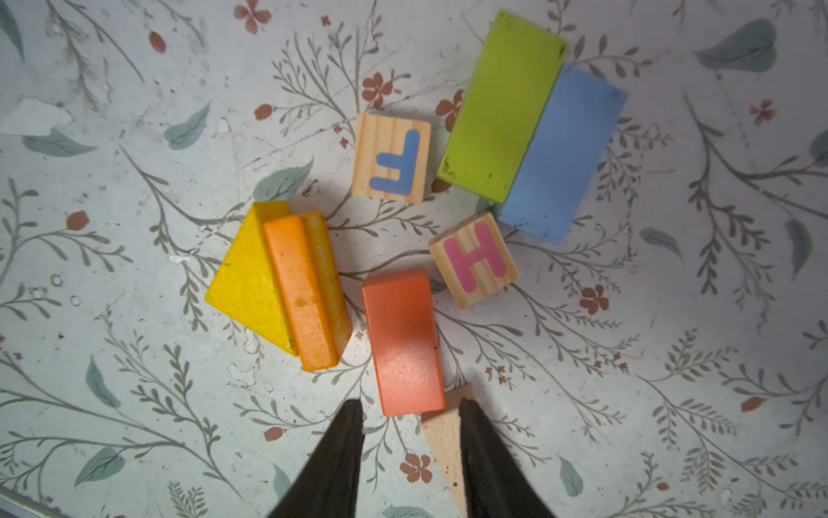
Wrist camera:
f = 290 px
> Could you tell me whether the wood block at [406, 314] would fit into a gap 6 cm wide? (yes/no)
Yes
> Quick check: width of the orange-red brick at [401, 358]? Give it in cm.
Approximately 3.0 cm
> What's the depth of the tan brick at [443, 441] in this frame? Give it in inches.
Approximately 5.4 in
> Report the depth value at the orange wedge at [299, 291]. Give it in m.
Approximately 0.110 m
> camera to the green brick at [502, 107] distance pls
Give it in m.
Approximately 0.114 m
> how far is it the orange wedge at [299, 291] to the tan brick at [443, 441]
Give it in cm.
Approximately 9.4 cm
